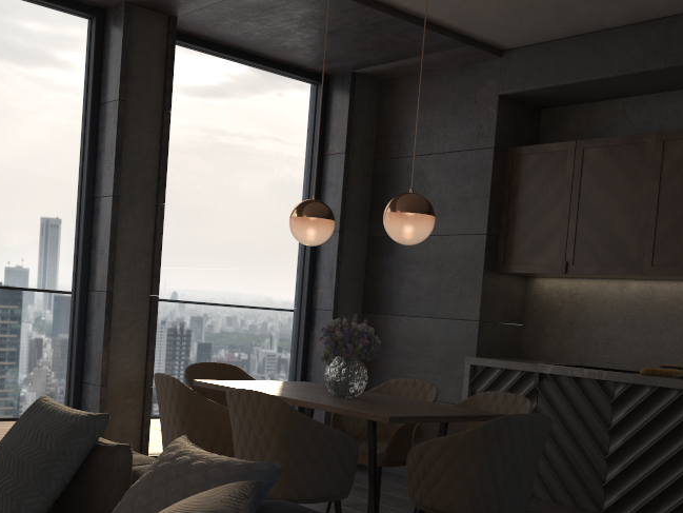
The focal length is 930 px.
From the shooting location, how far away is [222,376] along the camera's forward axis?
5.43 metres

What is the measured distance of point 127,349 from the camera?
19.6 ft

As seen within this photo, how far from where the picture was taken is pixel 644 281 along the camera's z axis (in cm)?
612

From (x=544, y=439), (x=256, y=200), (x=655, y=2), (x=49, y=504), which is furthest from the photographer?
(x=256, y=200)

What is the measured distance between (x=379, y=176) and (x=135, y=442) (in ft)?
9.27

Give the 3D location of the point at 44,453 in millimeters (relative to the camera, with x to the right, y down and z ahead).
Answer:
(-979, 646, 2991)

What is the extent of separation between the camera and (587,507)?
18.3 feet

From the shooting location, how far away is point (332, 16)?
599 cm

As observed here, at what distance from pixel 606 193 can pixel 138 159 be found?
9.81 ft

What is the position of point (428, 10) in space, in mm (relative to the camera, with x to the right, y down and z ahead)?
(528, -1481, 5892)

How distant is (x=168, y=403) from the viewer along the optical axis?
421cm

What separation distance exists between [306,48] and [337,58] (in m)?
0.28

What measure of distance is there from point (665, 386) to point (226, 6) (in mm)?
3478

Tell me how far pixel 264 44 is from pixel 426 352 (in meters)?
2.46

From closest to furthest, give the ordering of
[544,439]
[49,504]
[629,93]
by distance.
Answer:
[49,504] < [544,439] < [629,93]

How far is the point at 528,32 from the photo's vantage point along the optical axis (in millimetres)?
6170

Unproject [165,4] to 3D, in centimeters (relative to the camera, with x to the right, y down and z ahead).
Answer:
(-110, -155, 600)

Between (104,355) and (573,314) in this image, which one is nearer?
(104,355)

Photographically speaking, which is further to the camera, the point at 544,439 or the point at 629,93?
the point at 629,93

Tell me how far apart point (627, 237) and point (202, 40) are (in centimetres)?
317

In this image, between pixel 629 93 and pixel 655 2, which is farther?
pixel 629 93

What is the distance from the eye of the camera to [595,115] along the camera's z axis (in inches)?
258

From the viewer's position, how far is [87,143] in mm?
6076
